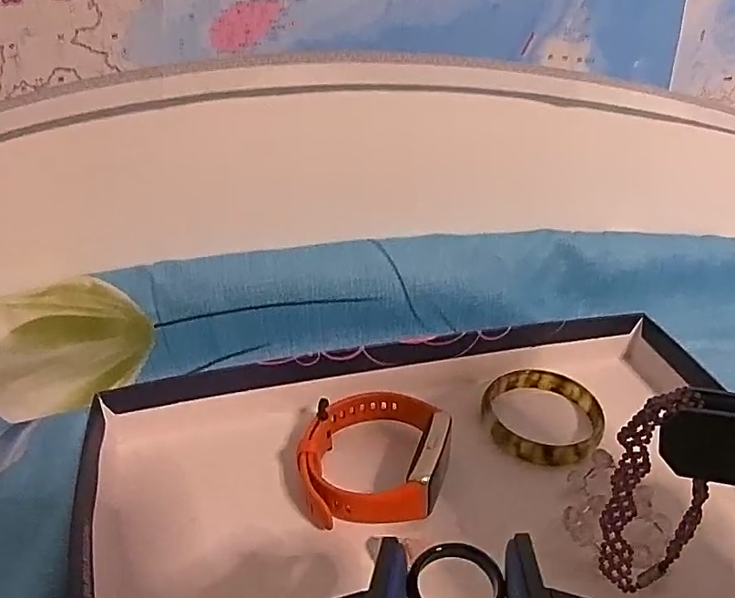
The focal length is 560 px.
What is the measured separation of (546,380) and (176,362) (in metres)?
0.210

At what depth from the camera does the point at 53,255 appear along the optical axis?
296 millimetres

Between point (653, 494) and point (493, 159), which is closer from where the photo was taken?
point (653, 494)

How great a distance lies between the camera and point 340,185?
1.067 ft

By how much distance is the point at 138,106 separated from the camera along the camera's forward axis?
27.5 cm

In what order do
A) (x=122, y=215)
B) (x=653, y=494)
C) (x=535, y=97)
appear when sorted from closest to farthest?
(x=653, y=494) → (x=122, y=215) → (x=535, y=97)

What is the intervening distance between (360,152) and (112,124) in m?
0.142

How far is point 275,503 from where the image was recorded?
0.706 feet

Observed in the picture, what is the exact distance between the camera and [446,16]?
0.948ft

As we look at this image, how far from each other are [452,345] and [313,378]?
70 millimetres

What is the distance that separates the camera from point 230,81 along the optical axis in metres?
0.281

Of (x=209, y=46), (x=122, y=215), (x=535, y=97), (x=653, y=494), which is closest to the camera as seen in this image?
(x=653, y=494)

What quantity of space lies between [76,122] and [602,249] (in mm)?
343

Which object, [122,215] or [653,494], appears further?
[122,215]

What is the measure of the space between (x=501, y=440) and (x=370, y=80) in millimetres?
205

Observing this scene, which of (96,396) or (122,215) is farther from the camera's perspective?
(122,215)

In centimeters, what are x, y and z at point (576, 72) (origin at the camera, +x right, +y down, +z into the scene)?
(12.4, -14.9, 32.0)

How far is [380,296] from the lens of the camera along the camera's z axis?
0.331m

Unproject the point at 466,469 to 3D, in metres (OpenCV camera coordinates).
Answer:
(0.043, 0.074, 0.233)

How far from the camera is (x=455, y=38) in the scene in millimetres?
296

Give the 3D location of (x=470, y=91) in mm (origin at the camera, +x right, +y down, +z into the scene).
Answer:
(56, -125, 315)

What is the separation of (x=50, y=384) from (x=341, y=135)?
22.1cm

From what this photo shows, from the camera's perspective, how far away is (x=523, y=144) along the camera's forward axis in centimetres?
33.8
